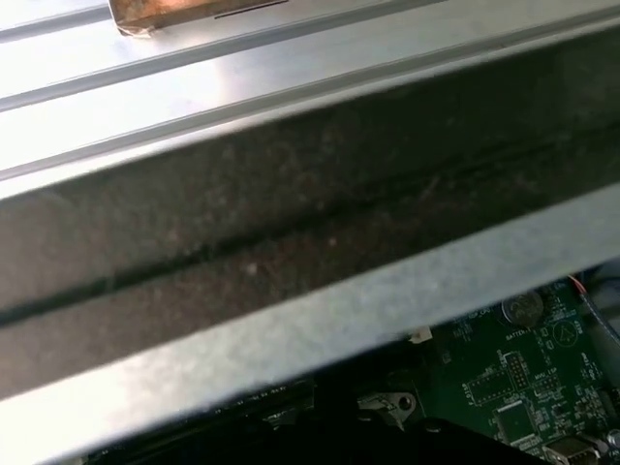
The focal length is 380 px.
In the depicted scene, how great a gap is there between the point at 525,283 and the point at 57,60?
0.848ft

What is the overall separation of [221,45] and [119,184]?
221 mm

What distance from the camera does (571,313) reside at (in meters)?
0.184

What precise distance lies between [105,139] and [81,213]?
0.209 m

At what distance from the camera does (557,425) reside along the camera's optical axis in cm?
17.4

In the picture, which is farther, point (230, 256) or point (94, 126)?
point (94, 126)

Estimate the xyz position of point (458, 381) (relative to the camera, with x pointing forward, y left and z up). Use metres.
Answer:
(0.174, -0.068, -0.066)

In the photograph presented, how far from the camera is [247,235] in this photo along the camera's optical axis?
0.028 metres

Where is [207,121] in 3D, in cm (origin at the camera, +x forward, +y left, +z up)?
(21.2, 5.7, 6.4)

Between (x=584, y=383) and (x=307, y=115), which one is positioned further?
(x=584, y=383)

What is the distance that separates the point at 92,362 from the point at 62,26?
0.255m

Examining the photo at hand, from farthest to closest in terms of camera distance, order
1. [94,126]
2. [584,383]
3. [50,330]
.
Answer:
[94,126], [584,383], [50,330]

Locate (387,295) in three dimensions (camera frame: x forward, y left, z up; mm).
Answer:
(28, -6, -4)

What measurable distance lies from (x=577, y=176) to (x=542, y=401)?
0.186 metres

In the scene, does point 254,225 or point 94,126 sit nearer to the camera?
point 254,225

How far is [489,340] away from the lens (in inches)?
7.03

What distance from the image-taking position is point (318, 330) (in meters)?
0.028

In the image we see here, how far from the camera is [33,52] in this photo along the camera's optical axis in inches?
8.21

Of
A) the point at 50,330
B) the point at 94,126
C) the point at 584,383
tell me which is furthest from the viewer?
the point at 94,126

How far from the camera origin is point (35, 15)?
21.0 centimetres

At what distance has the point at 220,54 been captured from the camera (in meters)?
0.217

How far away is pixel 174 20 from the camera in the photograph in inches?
8.43

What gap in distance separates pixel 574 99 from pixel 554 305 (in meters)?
0.186
